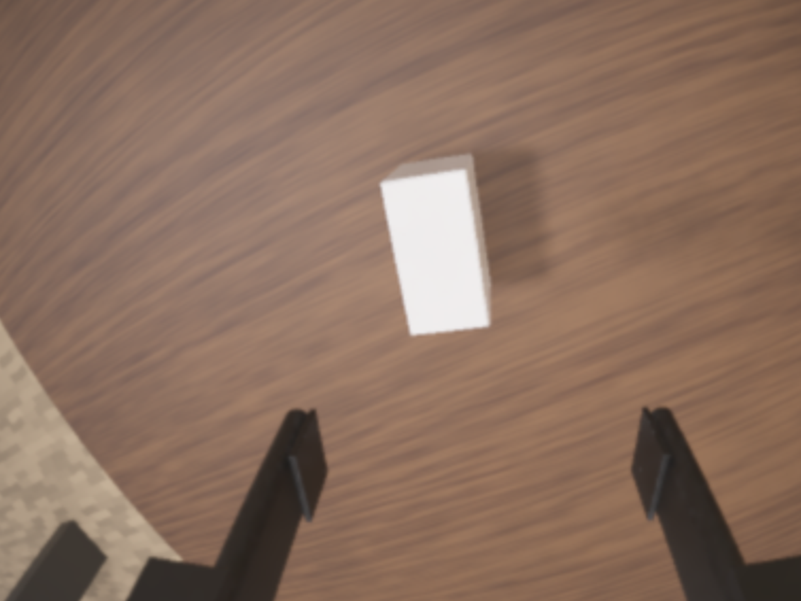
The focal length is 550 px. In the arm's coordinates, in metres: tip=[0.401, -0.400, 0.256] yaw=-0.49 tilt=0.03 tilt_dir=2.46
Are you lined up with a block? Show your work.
Block: at (438, 243)
Where the gripper would land: (488, 243)
Error right in the picture ≈ -0.021 m
Error up in the picture ≈ 0.017 m
Picture right, in the arm's axes = (cos(yaw), sin(yaw)) = (cos(-0.49), sin(-0.49)) = (0.882, -0.471)
Picture up, in the arm's axes = (-sin(yaw), cos(yaw)) = (0.471, 0.882)
Move = error right · picture right + error up · picture up = -0.021 · (0.882, -0.471) + 0.017 · (0.471, 0.882) = (-0.011, 0.025) m
Goal = tip + move = (0.401, -0.400) + (-0.011, 0.025) = (0.390, -0.375) m
Distance to move = √((-0.011)² + 0.025²) = 0.027 m
Lined up (within 0.02 m)? 0.027 ≥ 0.02, so no
